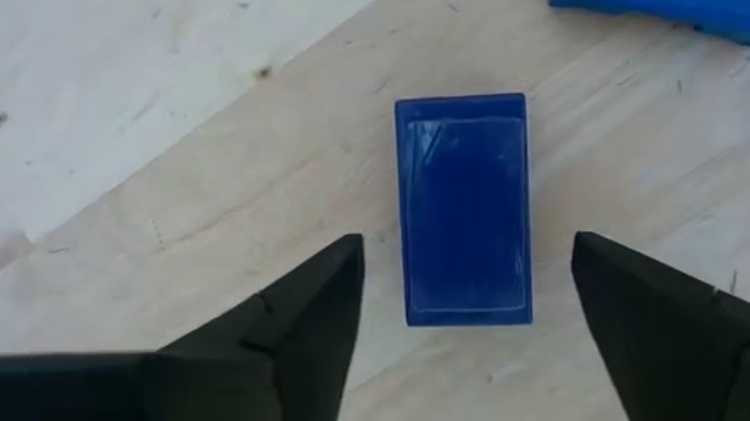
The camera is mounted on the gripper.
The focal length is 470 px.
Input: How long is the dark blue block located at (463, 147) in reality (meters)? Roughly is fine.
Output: The longest side of the dark blue block located at (463, 147) is approximately 0.06 meters.
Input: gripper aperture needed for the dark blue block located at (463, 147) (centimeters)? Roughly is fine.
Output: Width-wise, the dark blue block located at (463, 147) comes in at 3 centimeters.
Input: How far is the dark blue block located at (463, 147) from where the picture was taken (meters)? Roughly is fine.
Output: The range from the camera to the dark blue block located at (463, 147) is 0.12 meters.
